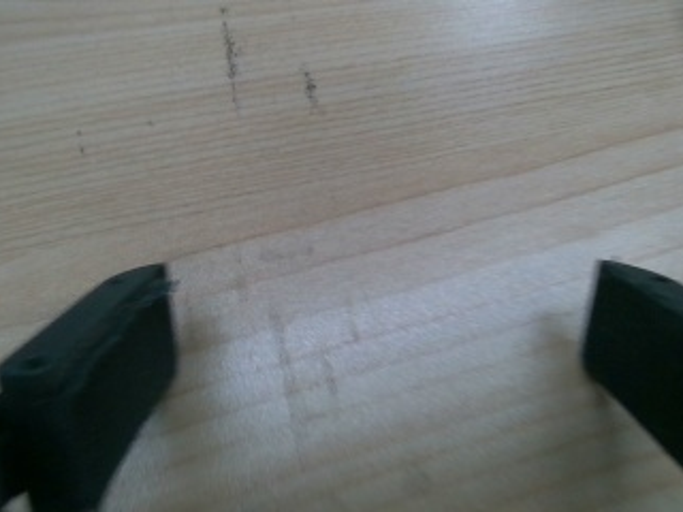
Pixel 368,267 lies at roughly 110 millimeters from the camera.
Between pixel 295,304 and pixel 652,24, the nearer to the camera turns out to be pixel 295,304.
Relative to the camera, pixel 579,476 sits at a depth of 93 millimeters.
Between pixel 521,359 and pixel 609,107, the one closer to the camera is pixel 521,359.
